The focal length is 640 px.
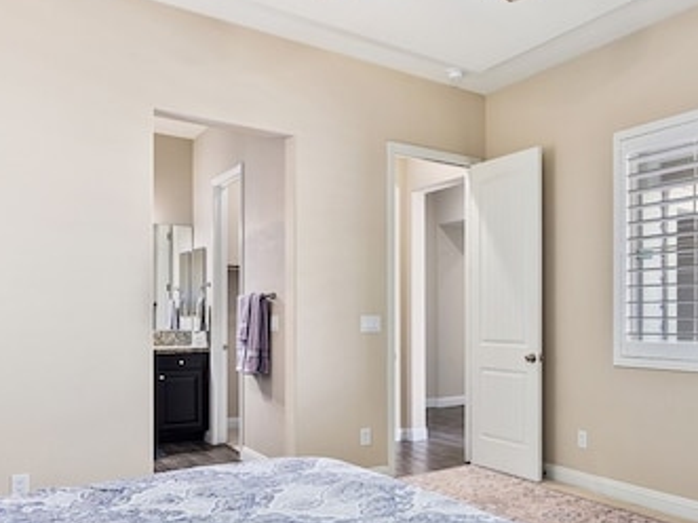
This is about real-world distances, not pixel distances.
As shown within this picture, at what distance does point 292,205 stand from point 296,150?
1.16 ft

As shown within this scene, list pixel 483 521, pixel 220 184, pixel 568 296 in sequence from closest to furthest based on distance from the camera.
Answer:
pixel 483 521 → pixel 568 296 → pixel 220 184

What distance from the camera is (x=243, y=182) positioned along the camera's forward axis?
5.55 metres

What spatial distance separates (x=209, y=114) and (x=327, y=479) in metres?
2.63

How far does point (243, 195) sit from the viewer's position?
5492 millimetres

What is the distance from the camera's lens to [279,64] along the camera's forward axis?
4.29 meters

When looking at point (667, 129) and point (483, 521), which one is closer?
point (483, 521)

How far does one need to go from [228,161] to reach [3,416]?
10.3 feet

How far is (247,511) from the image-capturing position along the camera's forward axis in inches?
69.5

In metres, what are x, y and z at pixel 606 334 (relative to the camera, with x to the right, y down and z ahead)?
(1.69, 0.47, 3.92)

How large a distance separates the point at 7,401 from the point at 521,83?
3.88 m

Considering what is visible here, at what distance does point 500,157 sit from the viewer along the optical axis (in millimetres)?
4844

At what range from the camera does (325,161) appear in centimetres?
441

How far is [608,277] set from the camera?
394cm

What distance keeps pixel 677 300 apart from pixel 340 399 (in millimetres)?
2268

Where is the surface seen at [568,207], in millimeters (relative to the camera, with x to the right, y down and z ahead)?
(1534, -373, 4283)

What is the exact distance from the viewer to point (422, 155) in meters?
4.81

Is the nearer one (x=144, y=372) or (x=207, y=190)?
(x=144, y=372)

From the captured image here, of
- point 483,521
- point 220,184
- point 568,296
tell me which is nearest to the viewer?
point 483,521

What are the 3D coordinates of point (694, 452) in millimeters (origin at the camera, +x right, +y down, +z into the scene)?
(1972, 1085, 3295)

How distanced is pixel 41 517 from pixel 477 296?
358 centimetres

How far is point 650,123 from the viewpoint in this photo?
372 cm
